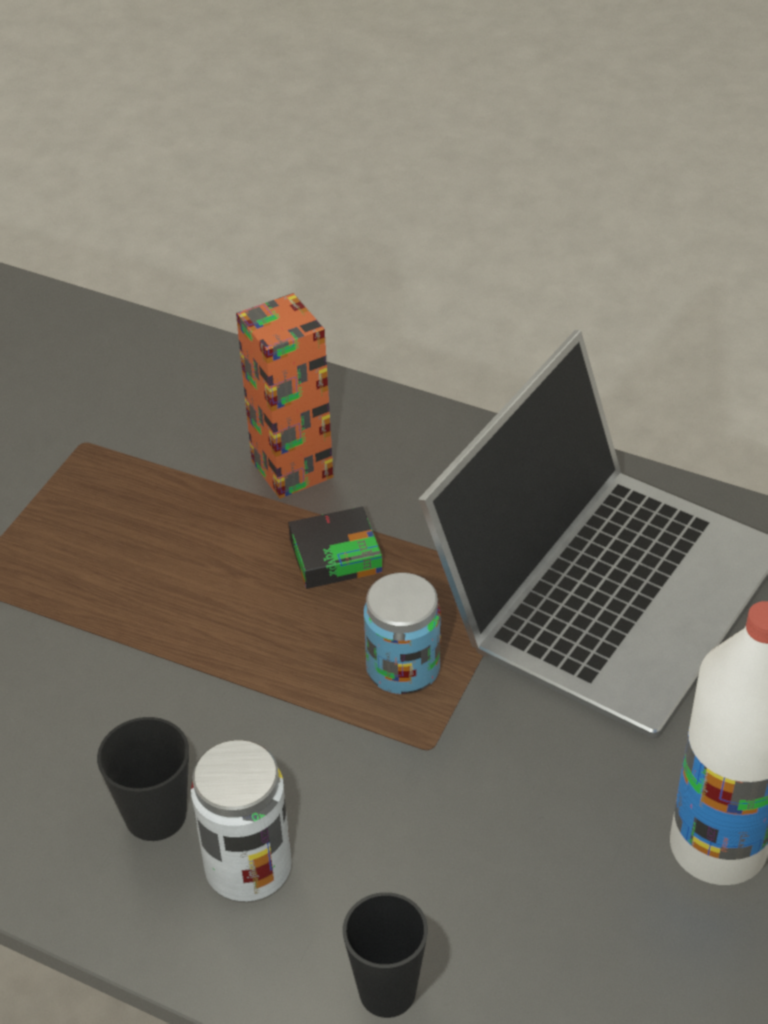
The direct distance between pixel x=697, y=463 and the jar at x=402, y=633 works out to one hundred forty-nine centimetres.
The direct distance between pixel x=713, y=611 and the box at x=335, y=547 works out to thirty-nine centimetres.
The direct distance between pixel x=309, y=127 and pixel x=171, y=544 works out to two hundred seventeen centimetres.
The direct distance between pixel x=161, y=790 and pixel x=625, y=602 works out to fifty-three centimetres.
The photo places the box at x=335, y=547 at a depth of one hundred seventy-two centimetres.
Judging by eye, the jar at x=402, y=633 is one hundred fifty-five centimetres from the camera.
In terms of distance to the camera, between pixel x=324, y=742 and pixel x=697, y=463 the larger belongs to pixel x=697, y=463.
